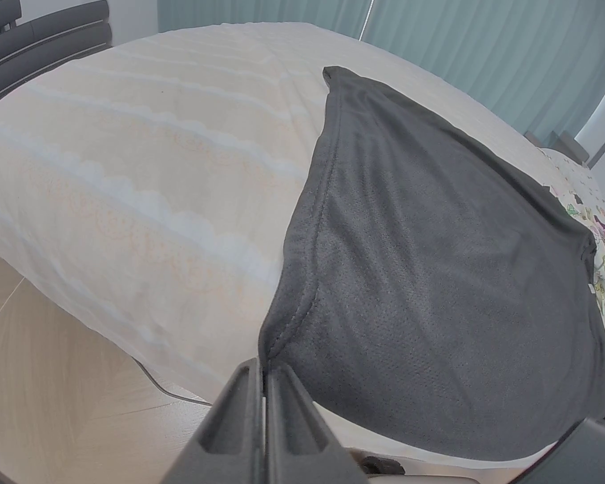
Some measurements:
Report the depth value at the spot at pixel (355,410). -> About 9.1 cm from the camera.
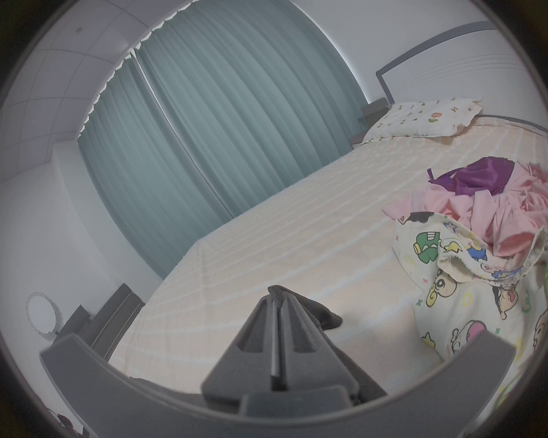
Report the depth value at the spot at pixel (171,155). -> About 121.5 cm from the camera.
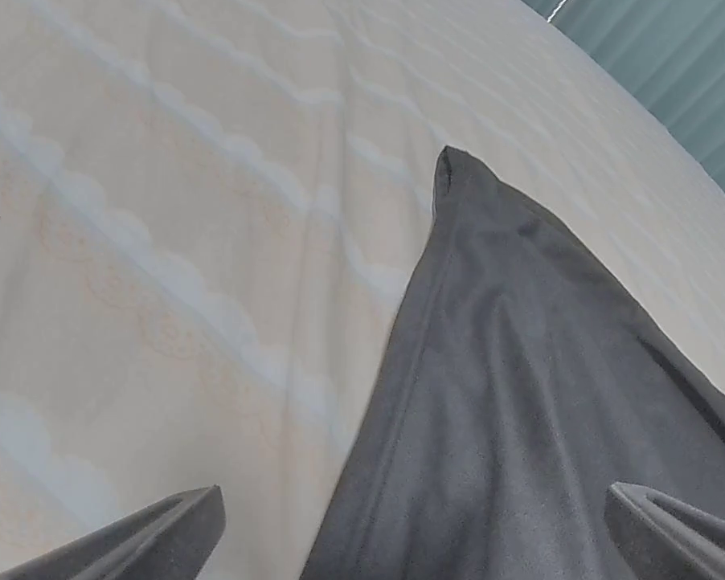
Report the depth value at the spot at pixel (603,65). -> About 119.8 cm from the camera.
